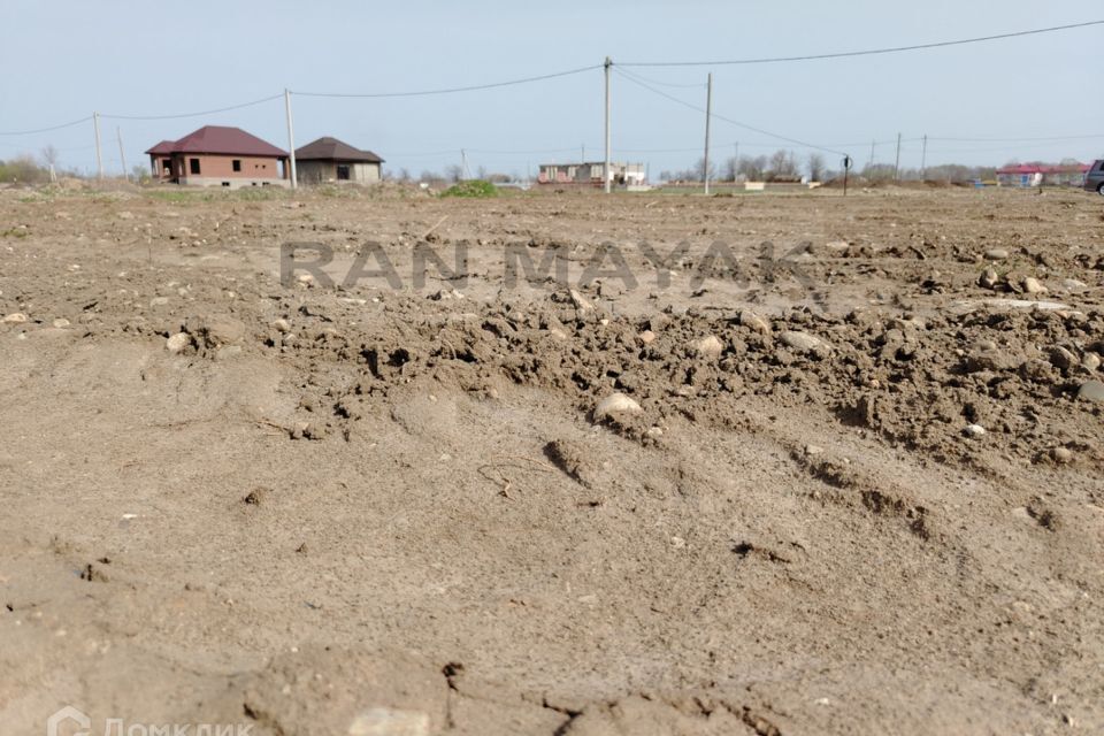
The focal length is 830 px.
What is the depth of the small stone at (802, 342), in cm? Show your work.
Opposite edges: (779, 335), (831, 351)
Real size ≈ 27.3 cm
Size in pixels = √((831 − 779)² + (351 − 335)²) = 54 px
Distance from the camera = focal length × real size / size in pixels = 830 × 27.3 / 54 = 419.6 cm
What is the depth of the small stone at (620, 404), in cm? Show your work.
Opposite edges: (592, 416), (642, 408)
Real size ≈ 21.4 cm
Size in pixels = √((642 − 592)² + (416 − 408)²) = 51 px
Distance from the camera = focal length × real size / size in pixels = 830 × 21.4 / 51 = 348.3 cm
